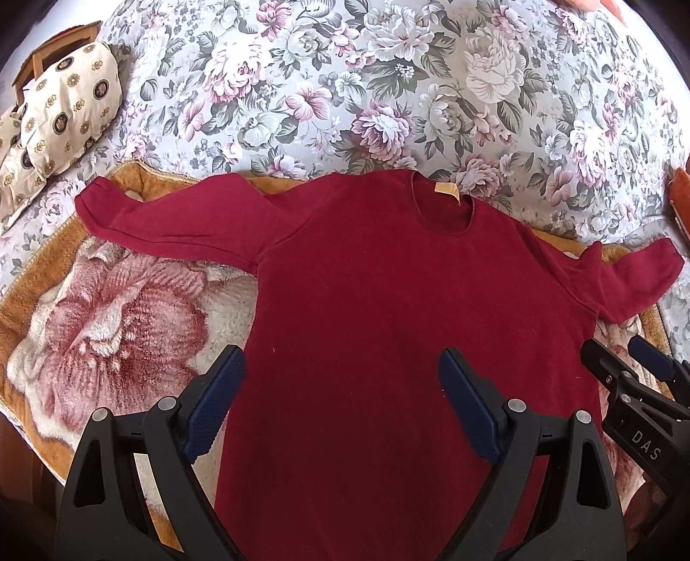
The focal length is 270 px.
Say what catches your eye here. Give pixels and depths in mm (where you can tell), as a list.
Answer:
- plush orange-edged rose blanket [112,320]
- floral cover [345,95]: 300 mm
- dark red long-sleeved sweater [389,311]: 214 mm

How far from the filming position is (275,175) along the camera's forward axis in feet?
1.234

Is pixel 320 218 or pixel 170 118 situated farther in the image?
pixel 170 118

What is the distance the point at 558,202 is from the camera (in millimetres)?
321

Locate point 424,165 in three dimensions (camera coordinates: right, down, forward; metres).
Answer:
(0.112, -0.161, 0.337)

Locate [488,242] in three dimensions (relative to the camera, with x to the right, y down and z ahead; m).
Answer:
(0.180, -0.048, 0.297)

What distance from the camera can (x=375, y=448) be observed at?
14.3 cm

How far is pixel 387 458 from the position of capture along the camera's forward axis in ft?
0.457

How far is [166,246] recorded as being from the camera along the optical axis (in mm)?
252

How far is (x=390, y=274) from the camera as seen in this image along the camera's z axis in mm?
238

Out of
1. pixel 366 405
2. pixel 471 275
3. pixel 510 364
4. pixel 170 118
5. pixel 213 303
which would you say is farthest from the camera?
pixel 170 118

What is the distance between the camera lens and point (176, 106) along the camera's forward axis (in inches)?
12.24

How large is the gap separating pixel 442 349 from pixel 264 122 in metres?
0.366

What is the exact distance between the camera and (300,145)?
0.342 m

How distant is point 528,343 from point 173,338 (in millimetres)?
320

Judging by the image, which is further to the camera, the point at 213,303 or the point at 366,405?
the point at 213,303

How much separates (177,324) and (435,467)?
0.235 m

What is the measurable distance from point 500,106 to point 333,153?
0.858 ft
